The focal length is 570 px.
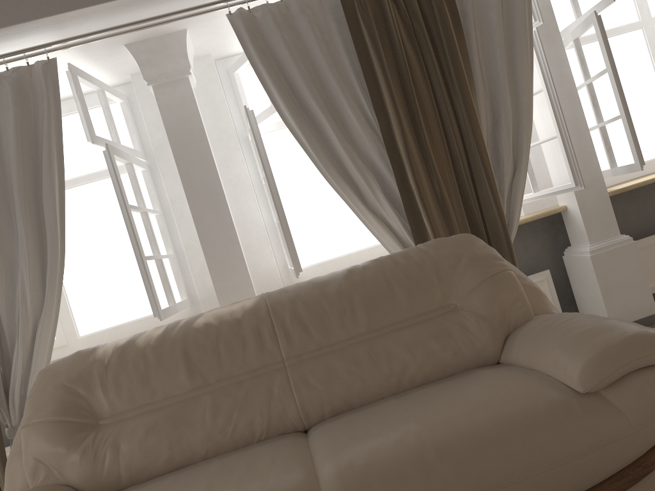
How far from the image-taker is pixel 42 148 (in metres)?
2.61

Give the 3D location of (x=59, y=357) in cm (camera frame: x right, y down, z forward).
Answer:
(-160, 67, 339)

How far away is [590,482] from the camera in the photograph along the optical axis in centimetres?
141

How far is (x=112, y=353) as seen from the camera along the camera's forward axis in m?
2.00

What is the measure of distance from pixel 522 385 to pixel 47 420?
1.49 meters

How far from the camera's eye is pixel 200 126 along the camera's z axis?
3.05 metres

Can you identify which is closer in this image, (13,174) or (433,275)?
(433,275)

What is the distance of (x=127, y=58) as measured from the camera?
123 inches

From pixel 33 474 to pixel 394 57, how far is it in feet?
7.45

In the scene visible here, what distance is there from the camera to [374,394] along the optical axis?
189cm

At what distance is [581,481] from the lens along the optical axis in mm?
1403

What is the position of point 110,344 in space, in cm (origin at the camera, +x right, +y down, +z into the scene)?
(-79, 36, 206)

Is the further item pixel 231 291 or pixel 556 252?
pixel 556 252

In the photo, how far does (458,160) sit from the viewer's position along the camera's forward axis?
2774 mm

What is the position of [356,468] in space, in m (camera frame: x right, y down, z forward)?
(0.07, 0.56, 1.41)

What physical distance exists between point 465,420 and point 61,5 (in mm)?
2351

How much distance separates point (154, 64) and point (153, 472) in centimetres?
209

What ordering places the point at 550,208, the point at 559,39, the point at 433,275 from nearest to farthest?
1. the point at 433,275
2. the point at 559,39
3. the point at 550,208

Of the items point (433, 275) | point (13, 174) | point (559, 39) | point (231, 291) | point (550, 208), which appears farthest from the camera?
point (550, 208)

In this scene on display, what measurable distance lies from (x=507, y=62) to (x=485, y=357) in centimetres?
170

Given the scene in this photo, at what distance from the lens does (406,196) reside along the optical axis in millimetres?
2735

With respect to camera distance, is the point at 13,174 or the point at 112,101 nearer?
the point at 13,174

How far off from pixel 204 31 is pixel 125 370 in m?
1.96
